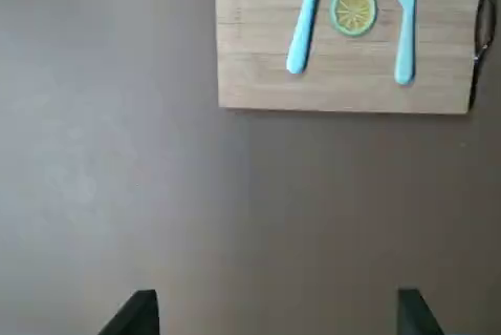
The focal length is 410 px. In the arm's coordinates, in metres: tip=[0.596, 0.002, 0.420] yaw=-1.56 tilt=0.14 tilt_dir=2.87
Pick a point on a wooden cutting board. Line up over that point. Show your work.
Wooden cutting board: at (260, 55)
Where the gripper would land: (309, 115)
Error right in the picture ~ -0.061 m
Error up in the picture ~ 0.082 m
Picture right, in the arm's axes = (cos(yaw), sin(yaw)) = (cos(-1.56), sin(-1.56)) = (0.011, -1.000)
Picture up, in the arm's axes = (-sin(yaw), cos(yaw)) = (1.000, 0.011)
Move = error right * picture right + error up * picture up = -0.061 * (0.011, -1.000) + 0.082 * (1.000, 0.011) = (0.081, 0.062) m
Goal = tip + move = (0.596, 0.002) + (0.081, 0.062) = (0.677, 0.064) m
Distance to move = sqrt(0.081**2 + 0.062**2) = 0.102 m
Lined up to begin with (within 0.02 m)? 0.102 >= 0.02, so no
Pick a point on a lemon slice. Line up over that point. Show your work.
Lemon slice: at (355, 11)
Where the gripper would land: (309, 115)
Error right in the picture ~ 0.059 m
Error up in the picture ~ 0.134 m
Picture right, in the arm's axes = (cos(yaw), sin(yaw)) = (cos(-1.56), sin(-1.56)) = (0.011, -1.000)
Picture up, in the arm's axes = (-sin(yaw), cos(yaw)) = (1.000, 0.011)
Move = error right * picture right + error up * picture up = 0.059 * (0.011, -1.000) + 0.134 * (1.000, 0.011) = (0.135, -0.058) m
Goal = tip + move = (0.596, 0.002) + (0.135, -0.058) = (0.731, -0.056) m
Distance to move = sqrt(0.135**2 + (-0.058)**2) = 0.147 m
Lined up to begin with (within 0.02 m)? 0.147 >= 0.02, so no
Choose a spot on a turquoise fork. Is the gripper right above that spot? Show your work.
Turquoise fork: at (306, 6)
Where the gripper would land: (309, 115)
Error right in the picture ~ -0.001 m
Error up in the picture ~ 0.140 m
Picture right, in the arm's axes = (cos(yaw), sin(yaw)) = (cos(-1.56), sin(-1.56)) = (0.011, -1.000)
Picture up, in the arm's axes = (-sin(yaw), cos(yaw)) = (1.000, 0.011)
Move = error right * picture right + error up * picture up = -0.001 * (0.011, -1.000) + 0.140 * (1.000, 0.011) = (0.140, 0.003) m
Goal = tip + move = (0.596, 0.002) + (0.140, 0.003) = (0.736, 0.005) m
Distance to move = sqrt(0.140**2 + 0.003**2) = 0.140 m
Lined up (within 0.02 m)? 0.140 >= 0.02, so no
